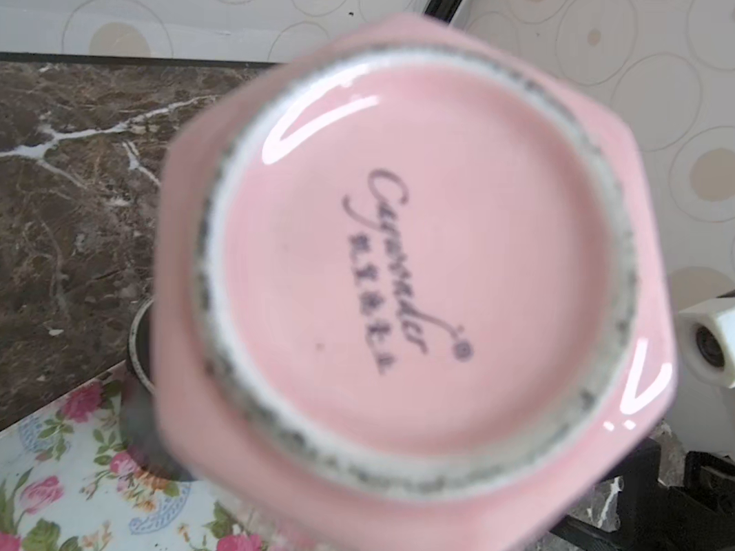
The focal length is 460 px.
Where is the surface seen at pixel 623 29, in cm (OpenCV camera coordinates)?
(31.5, -27.9, 55.7)

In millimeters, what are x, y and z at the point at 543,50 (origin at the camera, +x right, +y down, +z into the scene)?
(245, -286, 637)

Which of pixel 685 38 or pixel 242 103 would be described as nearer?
pixel 242 103

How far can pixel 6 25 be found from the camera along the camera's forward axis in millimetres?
455

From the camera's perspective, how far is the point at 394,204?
0.050 metres

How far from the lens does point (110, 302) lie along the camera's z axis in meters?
0.349

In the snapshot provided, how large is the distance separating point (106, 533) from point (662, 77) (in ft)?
2.200

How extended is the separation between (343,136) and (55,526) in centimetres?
30.4

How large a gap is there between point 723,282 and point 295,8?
24.22 inches

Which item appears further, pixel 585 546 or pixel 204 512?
pixel 204 512

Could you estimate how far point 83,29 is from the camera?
49.1 centimetres

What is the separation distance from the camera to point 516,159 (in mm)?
51

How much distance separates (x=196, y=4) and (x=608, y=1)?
47.6 cm

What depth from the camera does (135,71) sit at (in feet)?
1.612

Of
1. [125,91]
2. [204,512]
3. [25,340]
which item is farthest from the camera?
[125,91]

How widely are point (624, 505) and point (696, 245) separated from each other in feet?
1.468

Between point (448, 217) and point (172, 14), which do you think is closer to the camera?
point (448, 217)

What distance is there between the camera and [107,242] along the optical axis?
1.231 feet

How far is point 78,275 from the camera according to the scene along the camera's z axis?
0.352 metres

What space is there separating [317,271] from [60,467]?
12.02 inches

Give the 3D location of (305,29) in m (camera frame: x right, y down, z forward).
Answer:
(-0.074, -0.291, 0.633)

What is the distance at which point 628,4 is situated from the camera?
548 millimetres

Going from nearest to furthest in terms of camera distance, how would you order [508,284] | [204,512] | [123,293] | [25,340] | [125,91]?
[508,284], [204,512], [25,340], [123,293], [125,91]
